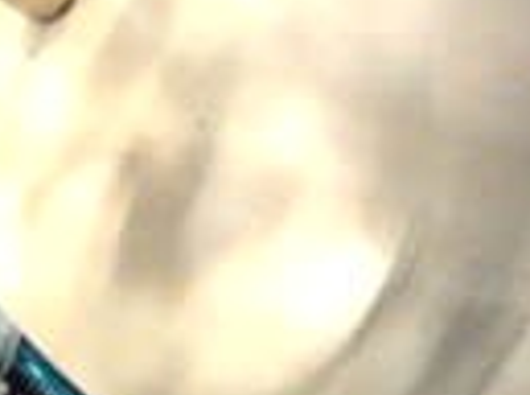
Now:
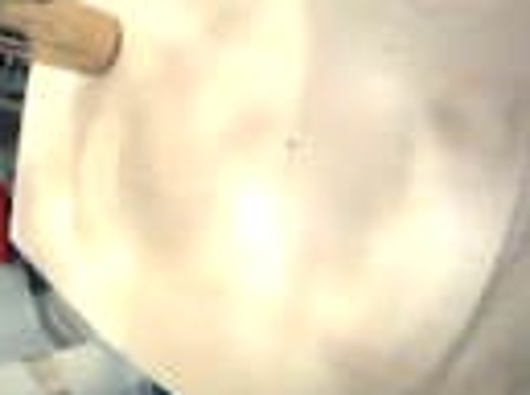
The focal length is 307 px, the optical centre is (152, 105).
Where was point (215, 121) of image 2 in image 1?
[140, 101]
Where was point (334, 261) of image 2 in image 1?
[217, 254]
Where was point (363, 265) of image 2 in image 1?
[243, 264]
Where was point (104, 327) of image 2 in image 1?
out of view
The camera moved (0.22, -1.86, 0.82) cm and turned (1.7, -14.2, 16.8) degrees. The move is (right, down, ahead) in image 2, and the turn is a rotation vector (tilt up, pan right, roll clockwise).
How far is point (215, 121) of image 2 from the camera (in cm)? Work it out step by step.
Same point in image 1: (140, 101)
Lens distortion: small
Corrected for the turn = (140, 101) rotated by (-1.7, 14.2, -16.8) degrees = (217, 102)
Parallax in y = 102 - 121 = -19 px
Pixels from centre = 102 - 105 = -3 px
Depth = (focal length * move down - pixels from centre * move ahead) / parallax = (307 * (-1.86) - (-3) * 0.82) / (-19) = (-571.02 - (-2.46)) / (-19) = -568.56 / (-19) = 29.9 cm
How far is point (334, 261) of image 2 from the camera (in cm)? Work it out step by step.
Same point in image 1: (217, 254)
Lens distortion: too large to triangulate
Depth ~ 19.4 cm
